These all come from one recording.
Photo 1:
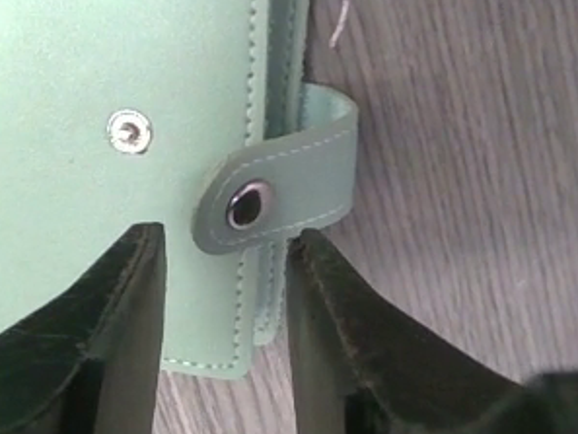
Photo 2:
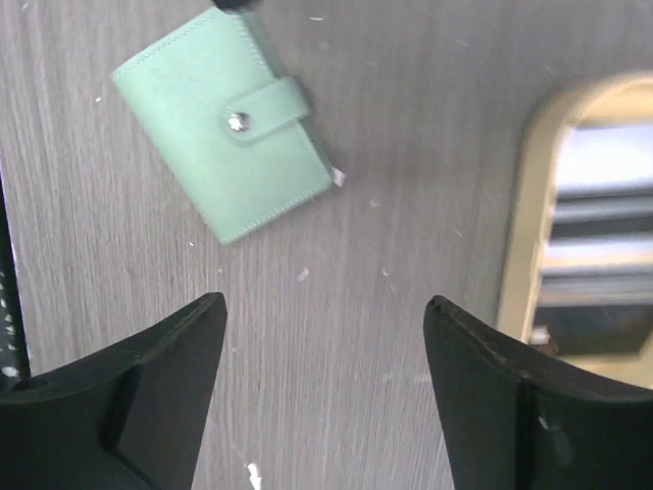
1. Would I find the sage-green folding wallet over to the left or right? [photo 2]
Left
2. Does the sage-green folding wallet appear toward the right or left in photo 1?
Left
